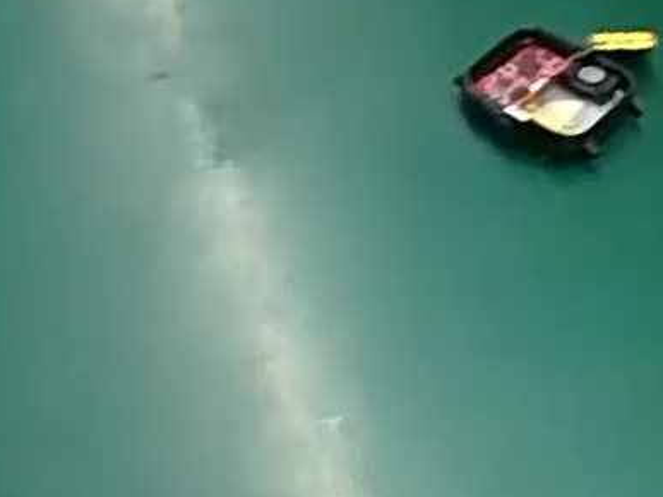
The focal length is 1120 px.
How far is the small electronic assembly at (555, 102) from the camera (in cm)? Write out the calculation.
Edge pixels: (452, 84), (637, 91)
Actual size ≈ 5.3 cm
Apparent size = sqrt((637 - 452)^2 + (91 - 84)^2) = 185 px
Depth = focal length * actual size / apparent size = 1120 * 5.3 / 185 = 32.1 cm
